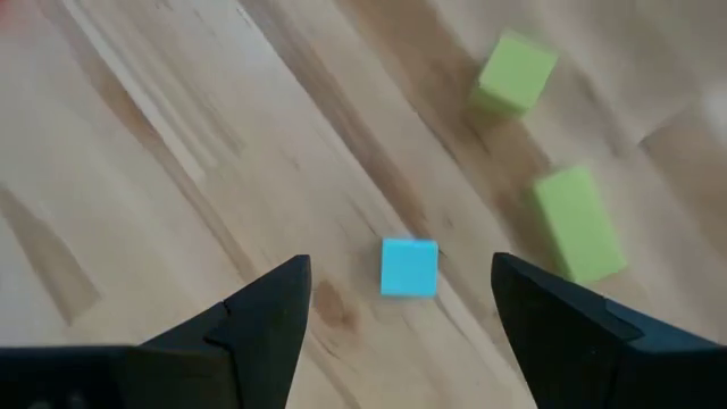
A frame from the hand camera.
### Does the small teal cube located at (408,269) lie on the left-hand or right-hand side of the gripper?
right

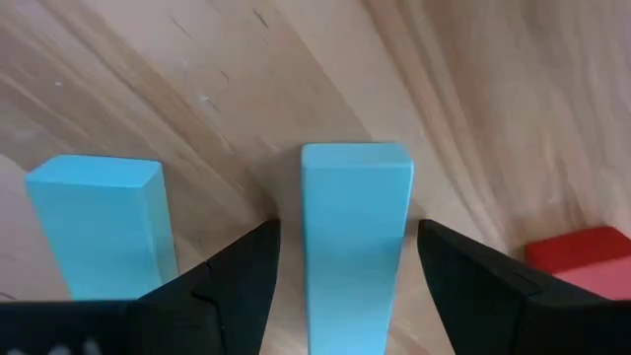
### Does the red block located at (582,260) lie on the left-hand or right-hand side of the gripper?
right

